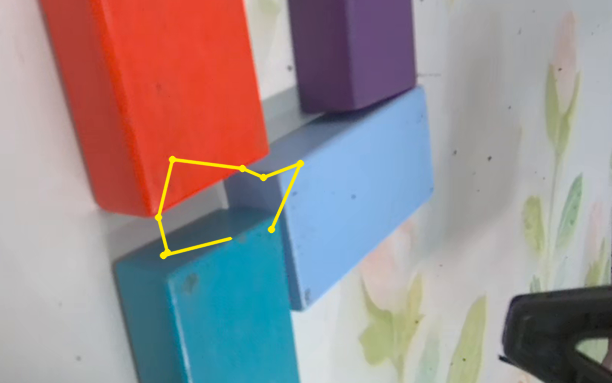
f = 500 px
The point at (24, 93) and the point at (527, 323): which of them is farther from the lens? The point at (527, 323)
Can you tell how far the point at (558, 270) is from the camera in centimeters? 32 cm
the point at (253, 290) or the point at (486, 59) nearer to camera The point at (253, 290)
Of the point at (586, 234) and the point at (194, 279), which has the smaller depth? The point at (194, 279)
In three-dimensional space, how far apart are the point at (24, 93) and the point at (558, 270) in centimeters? 31 cm
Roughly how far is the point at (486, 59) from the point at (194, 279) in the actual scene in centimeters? 17 cm
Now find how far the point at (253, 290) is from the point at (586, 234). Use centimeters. 33 cm
